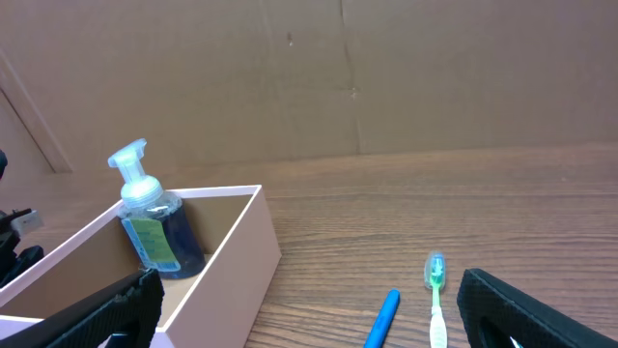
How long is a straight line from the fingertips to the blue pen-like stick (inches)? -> 8.3
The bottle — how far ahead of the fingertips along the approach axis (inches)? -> 9.0
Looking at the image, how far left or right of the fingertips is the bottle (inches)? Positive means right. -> -6.9
